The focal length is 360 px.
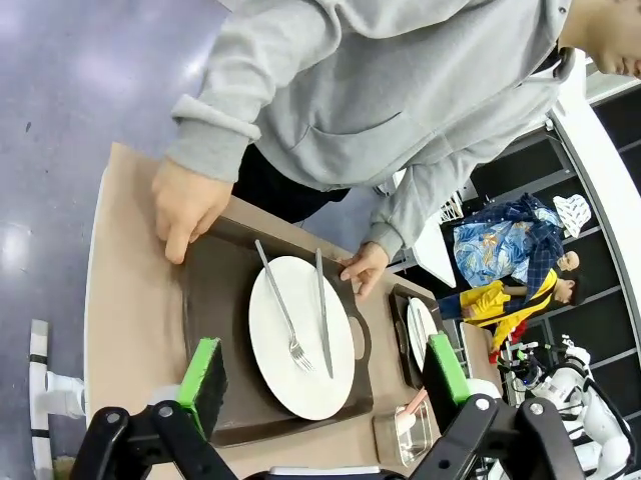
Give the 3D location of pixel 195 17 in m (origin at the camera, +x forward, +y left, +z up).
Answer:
(2.099, 0.870, 1.604)

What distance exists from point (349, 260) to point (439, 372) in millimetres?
652

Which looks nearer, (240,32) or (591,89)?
(240,32)

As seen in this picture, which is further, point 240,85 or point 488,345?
point 488,345

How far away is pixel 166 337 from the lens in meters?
0.367

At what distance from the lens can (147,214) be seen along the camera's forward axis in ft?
1.313

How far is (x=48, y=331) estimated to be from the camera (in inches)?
35.09

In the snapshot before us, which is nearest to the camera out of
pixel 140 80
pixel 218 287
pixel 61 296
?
pixel 218 287

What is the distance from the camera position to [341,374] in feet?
1.934

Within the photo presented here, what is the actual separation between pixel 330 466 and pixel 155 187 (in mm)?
473

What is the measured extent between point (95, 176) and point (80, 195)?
0.374ft

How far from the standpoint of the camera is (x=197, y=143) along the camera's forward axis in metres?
0.339

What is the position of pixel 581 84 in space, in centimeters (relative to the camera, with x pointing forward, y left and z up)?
(333.9, -322.8, 199.2)

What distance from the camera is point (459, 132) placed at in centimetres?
53.8

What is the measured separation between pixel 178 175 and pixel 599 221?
4401 mm

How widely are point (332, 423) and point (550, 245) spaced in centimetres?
172.3

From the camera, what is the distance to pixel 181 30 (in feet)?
6.339

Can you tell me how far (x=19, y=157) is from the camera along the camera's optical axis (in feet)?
3.091

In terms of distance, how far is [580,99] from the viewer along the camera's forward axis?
3.496 m

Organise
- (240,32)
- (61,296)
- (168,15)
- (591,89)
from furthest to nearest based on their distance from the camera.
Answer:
(591,89)
(168,15)
(61,296)
(240,32)

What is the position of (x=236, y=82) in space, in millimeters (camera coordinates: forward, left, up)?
(335, 84, 165)

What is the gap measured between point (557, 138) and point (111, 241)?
4.973 m

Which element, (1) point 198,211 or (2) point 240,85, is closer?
(2) point 240,85
